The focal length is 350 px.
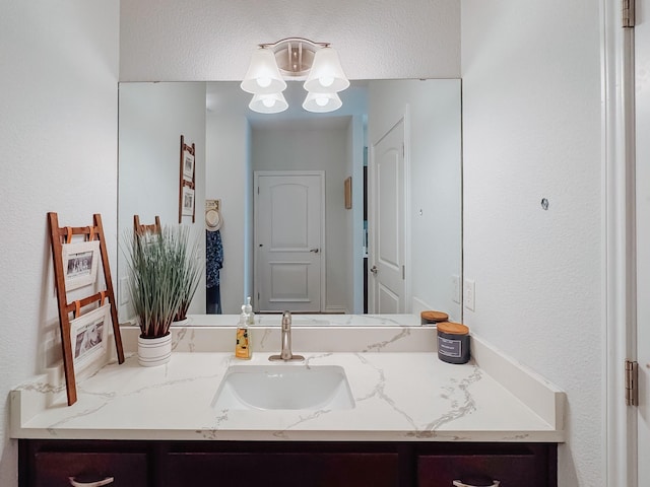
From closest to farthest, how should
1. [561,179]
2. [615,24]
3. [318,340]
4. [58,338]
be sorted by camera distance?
[615,24]
[561,179]
[58,338]
[318,340]

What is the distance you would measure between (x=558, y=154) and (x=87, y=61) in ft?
4.85

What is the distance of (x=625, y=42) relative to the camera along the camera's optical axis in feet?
2.20

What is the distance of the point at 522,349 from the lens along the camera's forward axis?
1006 mm

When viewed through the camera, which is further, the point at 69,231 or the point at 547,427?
the point at 69,231

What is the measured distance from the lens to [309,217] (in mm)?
1607

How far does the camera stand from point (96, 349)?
1.16 meters

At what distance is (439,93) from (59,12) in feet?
4.34

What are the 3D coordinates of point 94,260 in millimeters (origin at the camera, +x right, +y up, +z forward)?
(-779, -57, 1178)

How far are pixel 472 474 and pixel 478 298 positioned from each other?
1.93ft

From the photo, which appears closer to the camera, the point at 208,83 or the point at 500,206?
the point at 500,206

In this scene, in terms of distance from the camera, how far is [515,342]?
3.41 ft

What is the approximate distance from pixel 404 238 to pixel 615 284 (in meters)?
0.86

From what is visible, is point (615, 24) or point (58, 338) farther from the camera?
point (58, 338)

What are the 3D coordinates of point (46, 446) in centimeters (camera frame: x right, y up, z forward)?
(-70, -51, 87)

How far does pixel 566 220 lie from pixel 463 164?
24.7 inches

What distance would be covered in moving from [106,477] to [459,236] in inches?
53.1

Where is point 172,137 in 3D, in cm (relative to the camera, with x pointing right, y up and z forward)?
(-66, 46, 150)

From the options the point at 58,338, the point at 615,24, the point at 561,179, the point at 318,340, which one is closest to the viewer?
the point at 615,24

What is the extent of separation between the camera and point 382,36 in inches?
55.7

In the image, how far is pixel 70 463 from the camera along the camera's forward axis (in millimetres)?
857

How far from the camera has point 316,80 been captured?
136 centimetres

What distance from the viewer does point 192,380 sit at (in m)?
1.12
